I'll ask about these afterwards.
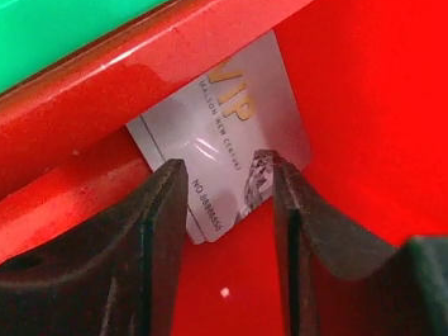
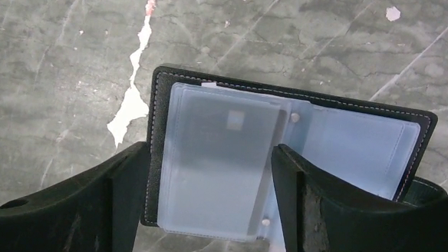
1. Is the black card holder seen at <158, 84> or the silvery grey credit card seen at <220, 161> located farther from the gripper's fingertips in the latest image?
black card holder
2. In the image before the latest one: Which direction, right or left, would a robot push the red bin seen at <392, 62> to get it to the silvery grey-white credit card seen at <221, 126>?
left
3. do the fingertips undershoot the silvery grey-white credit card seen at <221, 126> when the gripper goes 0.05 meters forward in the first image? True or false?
false
